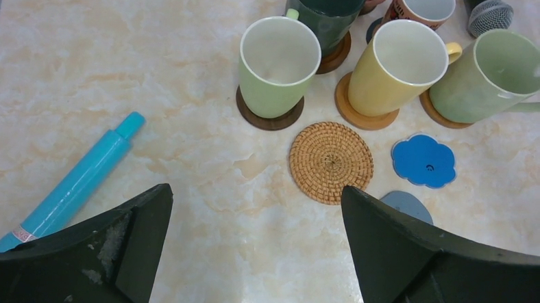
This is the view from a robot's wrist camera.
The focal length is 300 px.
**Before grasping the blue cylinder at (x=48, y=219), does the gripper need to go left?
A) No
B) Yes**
B)

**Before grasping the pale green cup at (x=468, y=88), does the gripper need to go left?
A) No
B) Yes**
A)

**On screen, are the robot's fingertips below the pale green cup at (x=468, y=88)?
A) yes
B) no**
A)

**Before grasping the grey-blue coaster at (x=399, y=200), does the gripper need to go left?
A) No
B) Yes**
A)

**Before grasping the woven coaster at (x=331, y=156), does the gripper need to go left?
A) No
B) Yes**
A)

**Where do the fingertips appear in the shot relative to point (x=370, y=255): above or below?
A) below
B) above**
B)

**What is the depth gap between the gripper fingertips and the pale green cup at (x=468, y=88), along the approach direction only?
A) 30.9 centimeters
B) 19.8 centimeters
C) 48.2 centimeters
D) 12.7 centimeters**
B)

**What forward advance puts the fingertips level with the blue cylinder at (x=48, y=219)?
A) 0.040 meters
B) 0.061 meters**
B)

